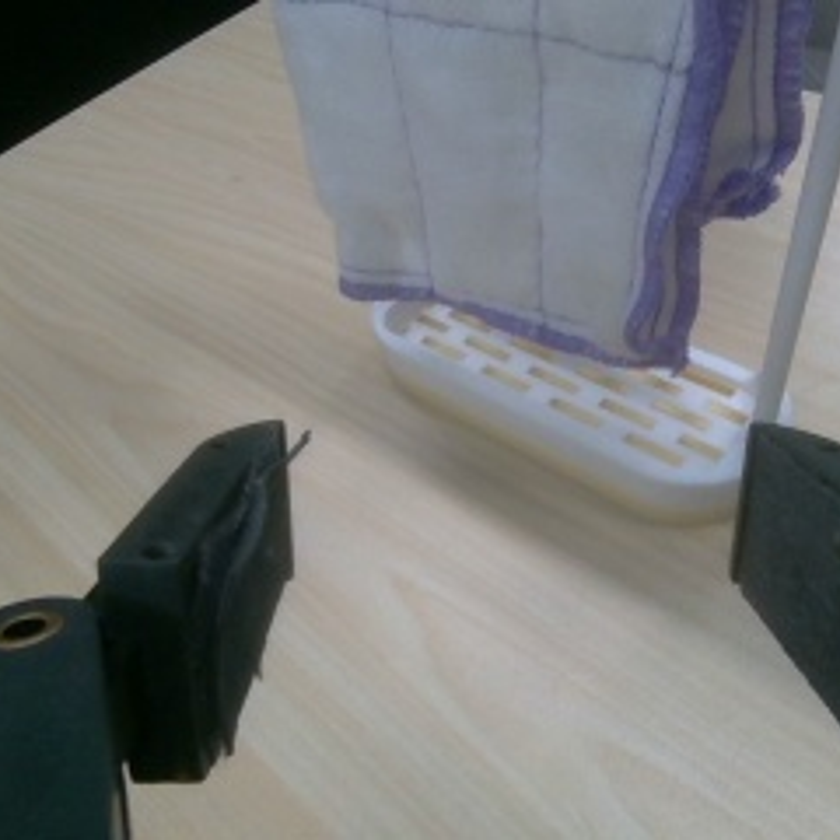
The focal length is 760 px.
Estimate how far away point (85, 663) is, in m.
0.061
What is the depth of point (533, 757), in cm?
21.7
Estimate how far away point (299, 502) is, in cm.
28.8
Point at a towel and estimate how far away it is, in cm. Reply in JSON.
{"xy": [540, 131], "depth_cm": 18.3}
